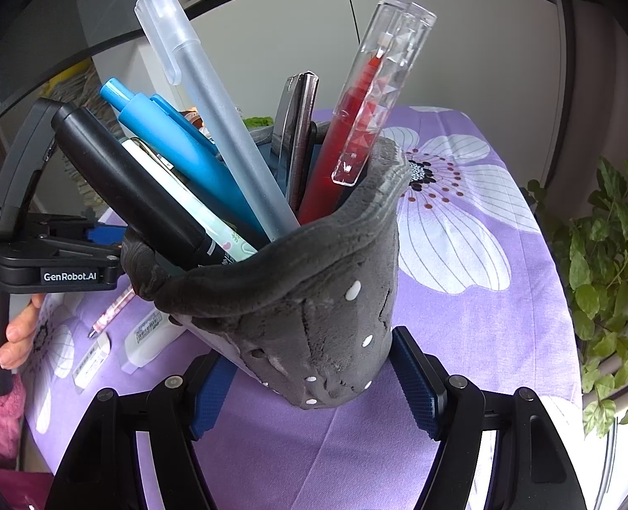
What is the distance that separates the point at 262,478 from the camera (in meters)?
0.084

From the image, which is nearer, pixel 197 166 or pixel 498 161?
pixel 197 166

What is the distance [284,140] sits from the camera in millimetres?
75

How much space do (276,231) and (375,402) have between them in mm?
90

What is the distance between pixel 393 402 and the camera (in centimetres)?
10.0

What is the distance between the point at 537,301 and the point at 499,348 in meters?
0.044

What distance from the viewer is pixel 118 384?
0.417 ft

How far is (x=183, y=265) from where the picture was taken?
2.08 inches

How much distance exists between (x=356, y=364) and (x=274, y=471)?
73 millimetres

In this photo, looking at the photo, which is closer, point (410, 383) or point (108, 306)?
point (410, 383)

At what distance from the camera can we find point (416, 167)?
219 mm

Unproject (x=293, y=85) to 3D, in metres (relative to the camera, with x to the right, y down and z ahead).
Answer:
(-0.006, -0.050, 0.064)

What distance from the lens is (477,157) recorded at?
0.217 meters

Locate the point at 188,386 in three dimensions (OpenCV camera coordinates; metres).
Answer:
(-0.042, 0.043, 0.070)

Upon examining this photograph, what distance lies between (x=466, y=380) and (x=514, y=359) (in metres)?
0.060

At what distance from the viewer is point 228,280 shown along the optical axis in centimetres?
3.7

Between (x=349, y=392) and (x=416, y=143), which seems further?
(x=416, y=143)
